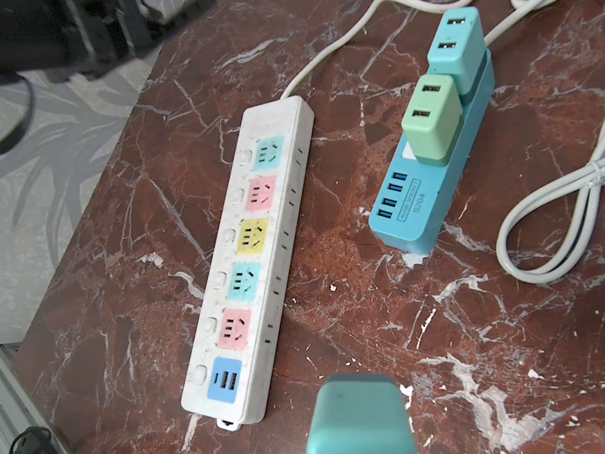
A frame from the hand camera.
Operator: If this picture were rotated 90 degrees clockwise, which of the teal plug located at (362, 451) or the blue power strip located at (418, 187) would be further left? Return JSON.
Robot: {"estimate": "the teal plug"}
Operator: Suppose someone insists the teal plug is not farther from the camera than the blue power strip located at (418, 187). Are they right or wrong? Return JSON.
Robot: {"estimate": "right"}
Operator: If the white power strip located at (225, 391) were perfectly sharp in this shot, would any blur on the teal plug come from it being in front of the focus or behind the focus? Return JSON.
Robot: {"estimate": "in front of the focus"}
Operator: Suppose the teal plug is rotated so it points at the white power strip located at (225, 391). Does it then point left or right in the camera's view? Return JSON.
Robot: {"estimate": "left"}
Operator: If you number the objects in this photo along a horizontal line so that the white power strip located at (225, 391) gets a smaller number than the teal plug, do you start counting from the left or right? Return JSON.
Robot: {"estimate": "left"}
